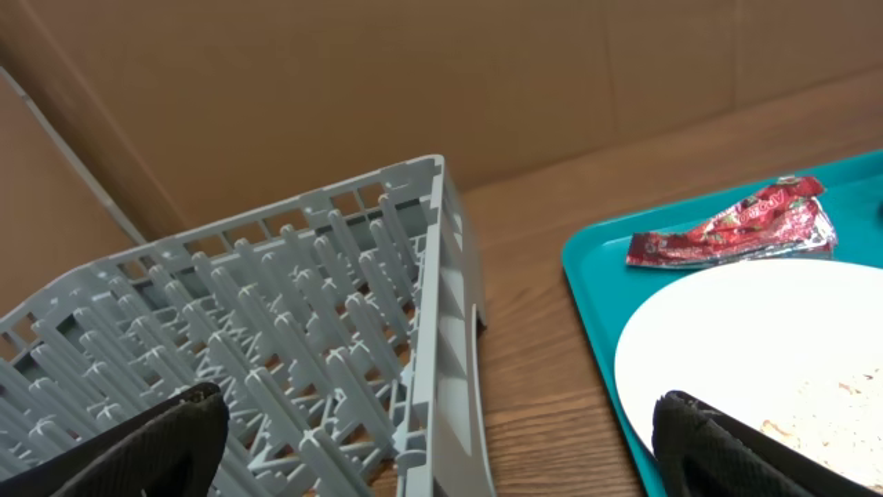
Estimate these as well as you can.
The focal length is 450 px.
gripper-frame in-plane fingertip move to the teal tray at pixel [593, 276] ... 12.7 cm right, then 11.4 cm down
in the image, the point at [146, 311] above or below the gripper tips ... above
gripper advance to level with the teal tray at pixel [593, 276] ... 25.7 cm
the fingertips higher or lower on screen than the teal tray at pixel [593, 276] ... lower
